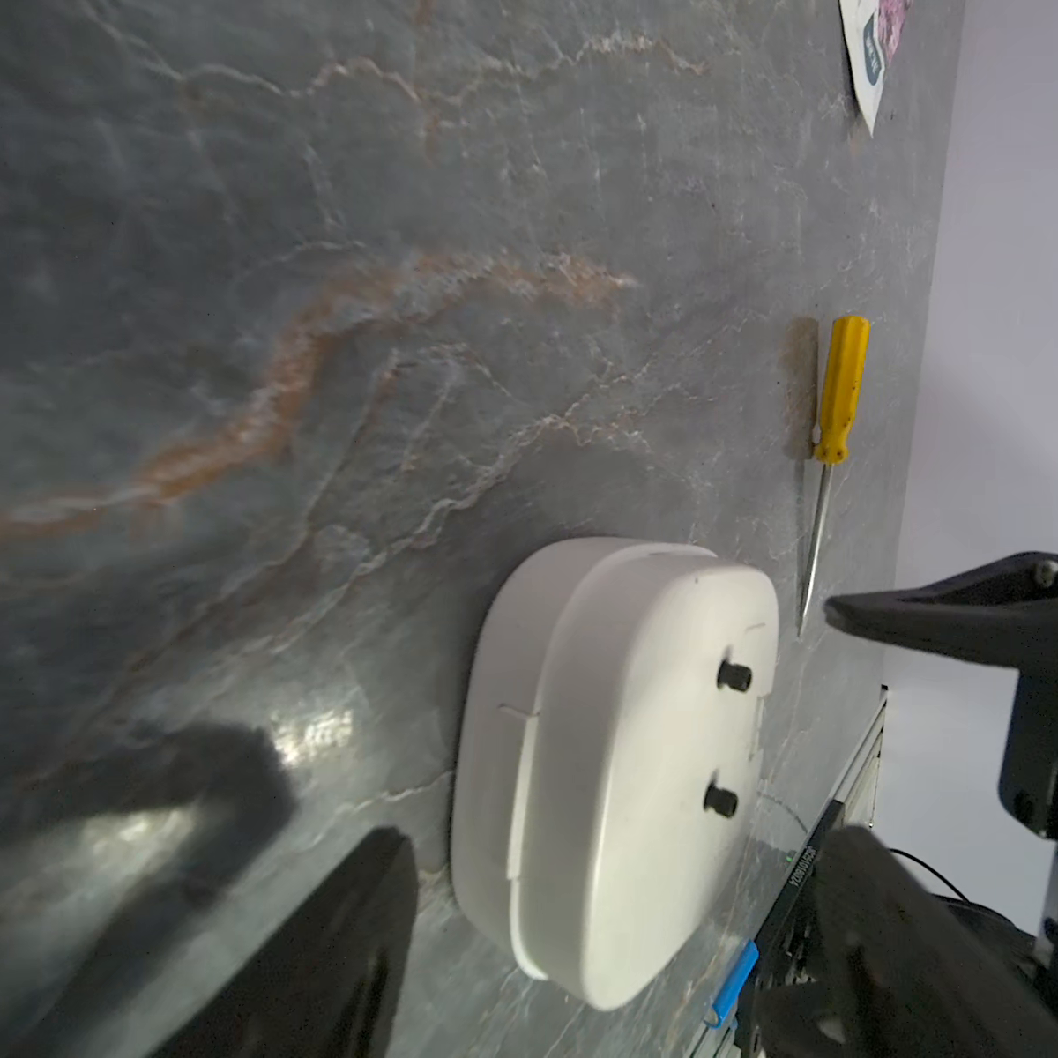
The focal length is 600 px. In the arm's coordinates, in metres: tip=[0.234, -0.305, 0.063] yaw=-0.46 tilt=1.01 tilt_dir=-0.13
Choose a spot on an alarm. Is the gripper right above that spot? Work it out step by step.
Alarm: pixel (615, 778)
Spot straight below the gripper: (418, 764)
Offset right in the image ≈ 0.013 m
Offset up in the image ≈ 0.003 m
Image right, in the arm's axes = (cos(yaw), sin(yaw)) = (cos(-0.46), sin(-0.46)) = (0.896, -0.444)
Image up, in the arm's axes = (-sin(yaw), cos(yaw)) = (0.444, 0.896)
Move = offset right * image right + offset up * image up = 0.013 * (0.896, -0.444) + 0.003 * (0.444, 0.896) = (0.013, -0.003) m
Goal = tip + move = (0.234, -0.305) + (0.013, -0.003) = (0.247, -0.308) m
Length of the move = sqrt(0.013^2 + (-0.003)^2) = 0.013 m
Lined up (within 0.02 m)? 0.013 < 0.02, so yes
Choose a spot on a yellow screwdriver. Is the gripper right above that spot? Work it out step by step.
Yellow screwdriver: pixel (840, 384)
Spot straight below the gripper: (418, 764)
Offset right in the image ≈ 0.243 m
Offset up in the image ≈ 0.073 m
Image right, in the arm's axes = (cos(yaw), sin(yaw)) = (cos(-0.46), sin(-0.46)) = (0.896, -0.444)
Image up, in the arm's axes = (-sin(yaw), cos(yaw)) = (0.444, 0.896)
Move = offset right * image right + offset up * image up = 0.243 * (0.896, -0.444) + 0.073 * (0.444, 0.896) = (0.250, -0.042) m
Goal = tip + move = (0.234, -0.305) + (0.250, -0.042) = (0.484, -0.347) m
Length of the move = sqrt(0.250^2 + (-0.042)^2) = 0.254 m
Lined up (within 0.02 m)? 0.254 >= 0.02, so no
